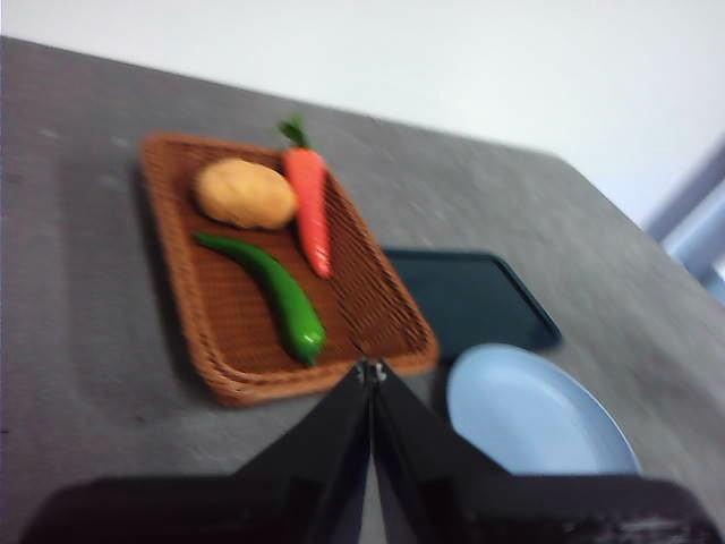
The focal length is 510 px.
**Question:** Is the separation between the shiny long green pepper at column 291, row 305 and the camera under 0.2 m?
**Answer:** nope

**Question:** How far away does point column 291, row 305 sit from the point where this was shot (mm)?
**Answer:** That's 410 mm.

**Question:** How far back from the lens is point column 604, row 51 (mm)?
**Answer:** Point column 604, row 51 sits about 986 mm away.

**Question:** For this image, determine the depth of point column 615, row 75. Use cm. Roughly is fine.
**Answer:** Maybe 105 cm.

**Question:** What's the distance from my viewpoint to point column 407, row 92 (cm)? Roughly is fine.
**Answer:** Maybe 88 cm.

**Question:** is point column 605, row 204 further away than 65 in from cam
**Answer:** nope

